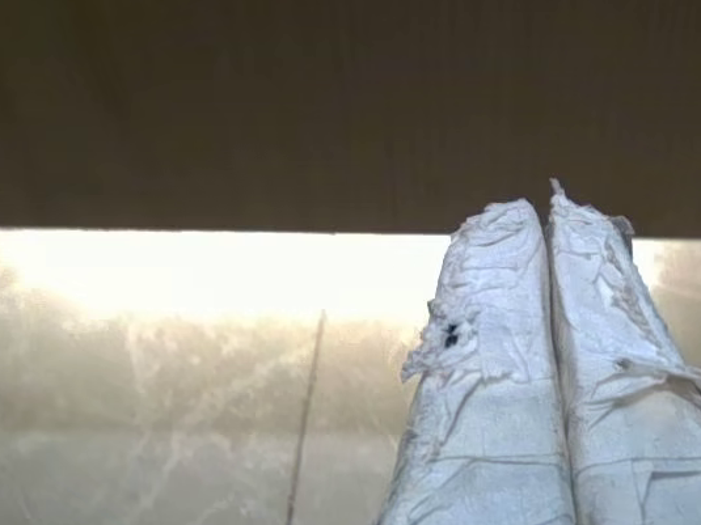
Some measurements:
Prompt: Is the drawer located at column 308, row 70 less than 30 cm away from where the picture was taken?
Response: Nope

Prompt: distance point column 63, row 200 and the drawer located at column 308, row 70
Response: Around 25.3 cm

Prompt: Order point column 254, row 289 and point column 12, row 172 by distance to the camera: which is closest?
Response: Point column 12, row 172

